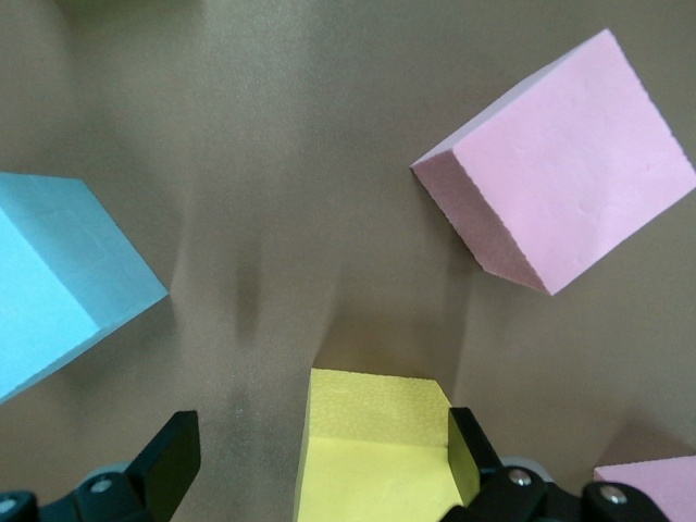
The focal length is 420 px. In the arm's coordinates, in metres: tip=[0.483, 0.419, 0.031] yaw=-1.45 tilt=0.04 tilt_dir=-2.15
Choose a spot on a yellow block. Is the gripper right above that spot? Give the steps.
Yellow block: pixel (375, 446)
Spot straight below the gripper: (323, 415)
Offset right in the image ~ 0.018 m
Offset up in the image ~ 0.004 m
Image right, in the arm's axes = (cos(yaw), sin(yaw)) = (cos(-1.45), sin(-1.45)) = (0.121, -0.993)
Image up, in the arm's axes = (-sin(yaw), cos(yaw)) = (0.993, 0.121)
Move = offset right * image right + offset up * image up = 0.018 * (0.121, -0.993) + 0.004 * (0.993, 0.121) = (0.006, -0.017) m
Target = tip + move = (0.483, 0.419) + (0.006, -0.017) = (0.489, 0.402) m
Length of the move = sqrt(0.006**2 + (-0.017)**2) = 0.018 m
Lined up (within 0.02 m)? 0.018 < 0.02, so yes
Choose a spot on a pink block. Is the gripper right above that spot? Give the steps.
Pink block: pixel (560, 174)
Spot straight below the gripper: (323, 415)
Offset right in the image ~ 0.076 m
Offset up in the image ~ 0.090 m
Image right, in the arm's axes = (cos(yaw), sin(yaw)) = (cos(-1.45), sin(-1.45)) = (0.121, -0.993)
Image up, in the arm's axes = (-sin(yaw), cos(yaw)) = (0.993, 0.121)
Move = offset right * image right + offset up * image up = 0.076 * (0.121, -0.993) + 0.090 * (0.993, 0.121) = (0.099, -0.065) m
Target = tip + move = (0.483, 0.419) + (0.099, -0.065) = (0.582, 0.354) m
Length of the move = sqrt(0.099**2 + (-0.065)**2) = 0.118 m
Lined up (within 0.02 m)? 0.118 >= 0.02, so no
